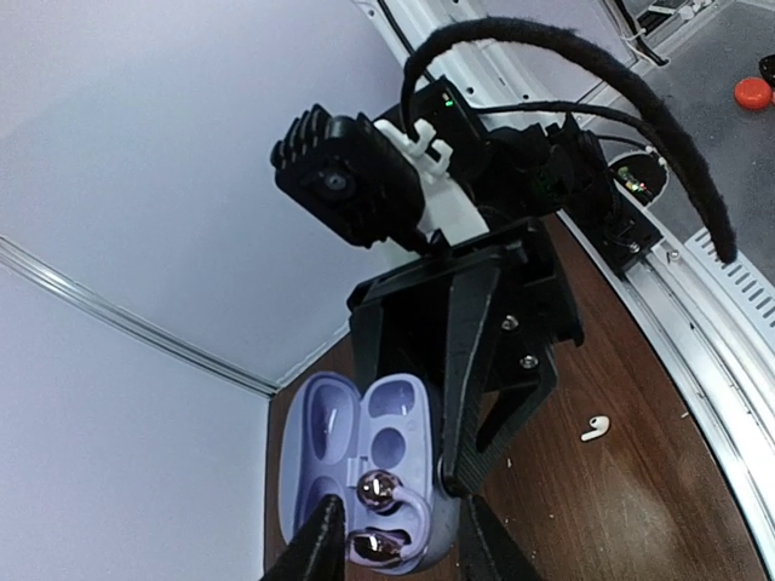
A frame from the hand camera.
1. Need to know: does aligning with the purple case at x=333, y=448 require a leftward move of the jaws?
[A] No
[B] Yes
[B]
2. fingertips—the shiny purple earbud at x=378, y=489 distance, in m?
0.015 m
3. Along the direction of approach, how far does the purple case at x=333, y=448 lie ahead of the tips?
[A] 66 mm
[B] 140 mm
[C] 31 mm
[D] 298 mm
[C]
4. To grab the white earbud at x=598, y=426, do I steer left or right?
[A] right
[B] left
[A]
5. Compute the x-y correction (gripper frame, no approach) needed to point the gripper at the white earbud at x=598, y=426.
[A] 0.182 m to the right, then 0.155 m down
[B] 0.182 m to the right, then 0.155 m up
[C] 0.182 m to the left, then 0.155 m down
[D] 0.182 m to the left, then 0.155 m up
[A]
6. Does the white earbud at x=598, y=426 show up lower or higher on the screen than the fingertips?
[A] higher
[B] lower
[A]
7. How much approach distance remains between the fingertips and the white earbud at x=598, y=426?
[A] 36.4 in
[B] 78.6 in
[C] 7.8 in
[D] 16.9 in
[C]
